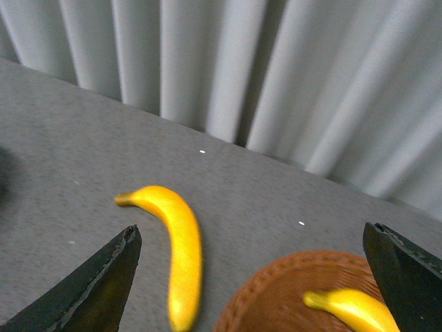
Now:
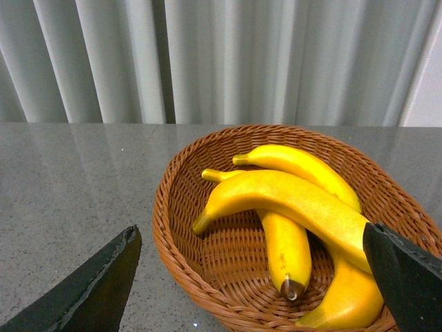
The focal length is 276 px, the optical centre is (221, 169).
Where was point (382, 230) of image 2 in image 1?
on the gripper
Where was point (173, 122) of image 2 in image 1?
[242, 145]
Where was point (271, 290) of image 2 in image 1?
out of view
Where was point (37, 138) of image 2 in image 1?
[80, 125]
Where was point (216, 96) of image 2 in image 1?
[309, 131]
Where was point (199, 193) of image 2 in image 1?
out of view
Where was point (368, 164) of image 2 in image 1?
out of view
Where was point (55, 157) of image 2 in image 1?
[90, 173]
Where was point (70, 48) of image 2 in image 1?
[142, 17]
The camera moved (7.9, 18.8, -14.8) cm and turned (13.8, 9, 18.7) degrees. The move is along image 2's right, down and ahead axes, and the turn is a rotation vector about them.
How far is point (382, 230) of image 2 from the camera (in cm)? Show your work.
Match in image 1: it moves with the camera, so can't triangulate
Depth ~ 9.2 cm
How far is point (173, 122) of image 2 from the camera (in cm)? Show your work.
Match in image 1: (242, 145)
Lens distortion: small
Without the rotation = (242, 145) rotated by (-13.8, -9, -18.7) degrees = (201, 212)
Parallax in y = 212 - 122 = 90 px
Pixels from centre = 212 - 169 = 43 px
Depth = (focal length * move down - pixels from centre * move ahead) / parallax = (276 * 18.8 - 43 * (-14.8)) / 90 = (5188.8 - (-636.4)) / 90 = 5825.2 / 90 = 64.7 cm
